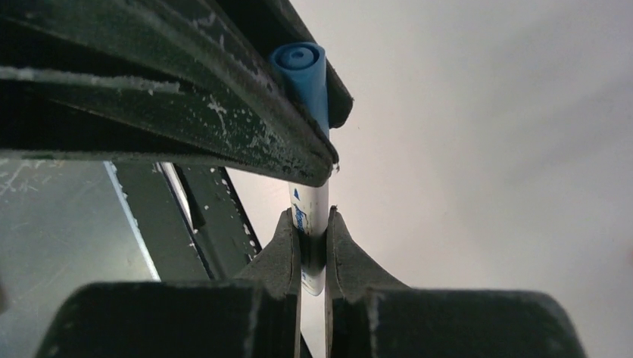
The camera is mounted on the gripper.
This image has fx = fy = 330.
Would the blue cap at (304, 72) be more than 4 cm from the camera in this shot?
yes

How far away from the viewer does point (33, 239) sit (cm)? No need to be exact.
40 cm, roughly.

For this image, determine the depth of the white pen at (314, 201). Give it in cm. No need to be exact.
Somewhere near 10 cm.

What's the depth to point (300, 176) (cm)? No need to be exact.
8 cm or so.

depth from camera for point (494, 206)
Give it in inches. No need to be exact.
10 in, roughly.

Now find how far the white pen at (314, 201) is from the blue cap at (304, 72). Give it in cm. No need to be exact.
Close to 5 cm.

